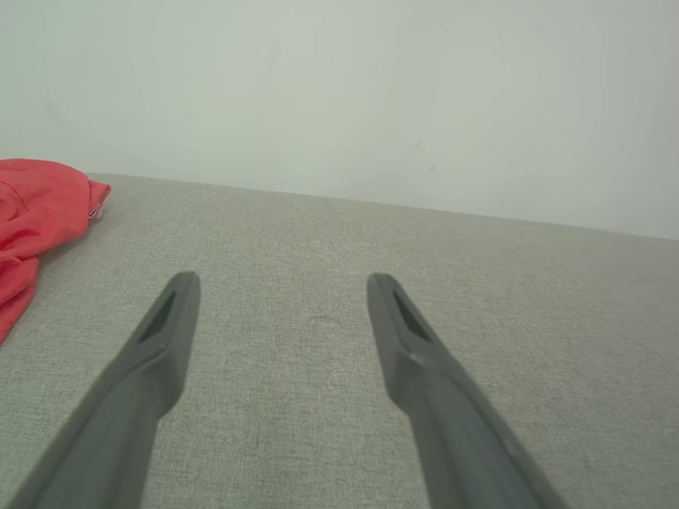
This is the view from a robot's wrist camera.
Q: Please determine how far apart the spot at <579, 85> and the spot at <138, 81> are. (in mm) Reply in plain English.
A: Straight-line distance, the spot at <579, 85> to the spot at <138, 81>: 631mm.
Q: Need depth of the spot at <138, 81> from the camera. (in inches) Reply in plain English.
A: The camera sees the spot at <138, 81> at a depth of 21.7in.
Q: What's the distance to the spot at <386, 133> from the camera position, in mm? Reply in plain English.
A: The range from the camera to the spot at <386, 133> is 645mm.
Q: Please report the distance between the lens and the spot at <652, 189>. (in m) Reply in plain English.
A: From the lens, the spot at <652, 189> is about 0.756m away.
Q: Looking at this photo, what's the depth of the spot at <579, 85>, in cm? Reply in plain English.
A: From where the picture was taken, the spot at <579, 85> is about 65.7cm away.
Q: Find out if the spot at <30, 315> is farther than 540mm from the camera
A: No.
